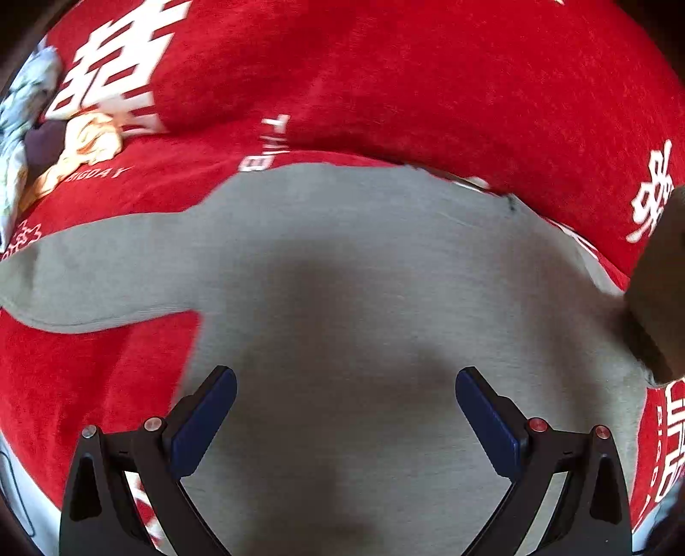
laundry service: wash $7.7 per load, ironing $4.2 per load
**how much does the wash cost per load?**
the wash costs $7.7 per load.

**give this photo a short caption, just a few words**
grey shirt spread on red blanket

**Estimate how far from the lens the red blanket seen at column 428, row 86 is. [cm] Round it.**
19 cm

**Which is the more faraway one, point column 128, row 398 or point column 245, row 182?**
point column 245, row 182

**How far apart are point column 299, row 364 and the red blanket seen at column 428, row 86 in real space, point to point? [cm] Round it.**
27 cm

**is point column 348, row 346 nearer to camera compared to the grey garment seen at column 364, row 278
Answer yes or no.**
yes

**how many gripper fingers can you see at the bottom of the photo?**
there are two gripper fingers.

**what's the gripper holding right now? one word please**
nothing

